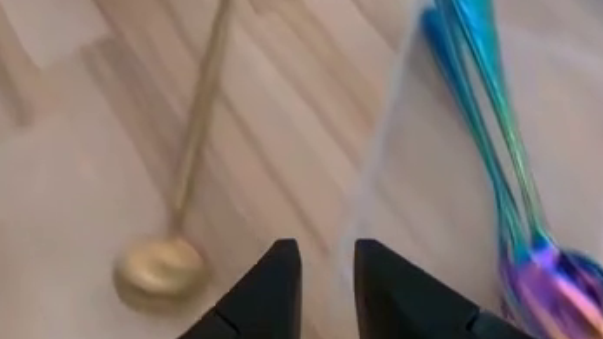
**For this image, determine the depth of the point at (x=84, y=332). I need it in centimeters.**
23.9 centimeters.

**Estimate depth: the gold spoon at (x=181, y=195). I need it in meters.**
0.262 meters.

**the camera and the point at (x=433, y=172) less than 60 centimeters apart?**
Yes.

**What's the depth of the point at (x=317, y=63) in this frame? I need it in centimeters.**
29.4 centimeters.

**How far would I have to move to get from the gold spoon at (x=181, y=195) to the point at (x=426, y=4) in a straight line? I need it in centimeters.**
17.0 centimeters.

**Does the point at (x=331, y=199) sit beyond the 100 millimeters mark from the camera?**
Yes.

